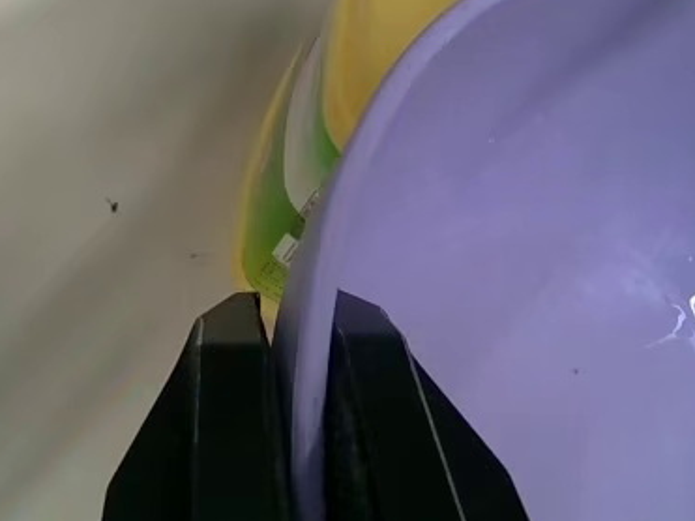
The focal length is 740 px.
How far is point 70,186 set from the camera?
11.10 inches

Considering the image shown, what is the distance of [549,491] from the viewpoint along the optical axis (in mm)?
137

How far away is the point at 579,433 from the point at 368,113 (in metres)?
0.09

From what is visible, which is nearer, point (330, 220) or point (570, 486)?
point (330, 220)

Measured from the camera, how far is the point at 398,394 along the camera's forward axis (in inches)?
2.77

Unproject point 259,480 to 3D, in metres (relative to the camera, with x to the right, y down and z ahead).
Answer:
(-0.007, 0.018, 0.061)

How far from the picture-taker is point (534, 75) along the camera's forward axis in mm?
118

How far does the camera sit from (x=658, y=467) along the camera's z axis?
0.15 metres

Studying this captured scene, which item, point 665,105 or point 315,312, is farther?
point 665,105

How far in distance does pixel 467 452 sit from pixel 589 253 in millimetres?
86

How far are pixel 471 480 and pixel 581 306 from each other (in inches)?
3.37

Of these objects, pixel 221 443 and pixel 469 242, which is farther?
pixel 469 242

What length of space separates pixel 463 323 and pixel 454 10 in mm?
60

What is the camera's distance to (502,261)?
137 millimetres

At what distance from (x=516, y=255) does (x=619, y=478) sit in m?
0.04

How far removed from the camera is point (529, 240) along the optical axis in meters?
0.14

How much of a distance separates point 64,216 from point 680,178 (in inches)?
8.52

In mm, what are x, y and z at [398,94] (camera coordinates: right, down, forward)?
(5, -18, 83)

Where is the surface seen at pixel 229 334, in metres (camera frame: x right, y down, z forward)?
(-0.012, 0.007, 0.074)

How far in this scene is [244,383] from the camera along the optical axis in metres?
0.07

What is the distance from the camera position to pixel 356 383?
0.231 feet
